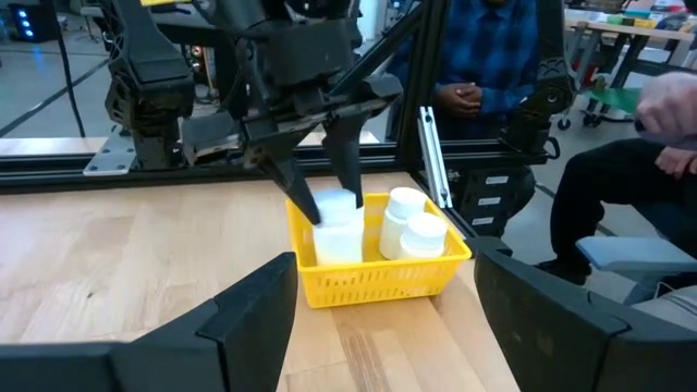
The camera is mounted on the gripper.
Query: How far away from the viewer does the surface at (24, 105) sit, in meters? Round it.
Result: approx. 2.75 m
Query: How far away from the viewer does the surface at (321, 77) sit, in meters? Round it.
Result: approx. 0.24 m
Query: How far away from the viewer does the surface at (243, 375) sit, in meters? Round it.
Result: approx. 0.07 m
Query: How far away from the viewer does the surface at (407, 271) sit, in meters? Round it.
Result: approx. 0.30 m
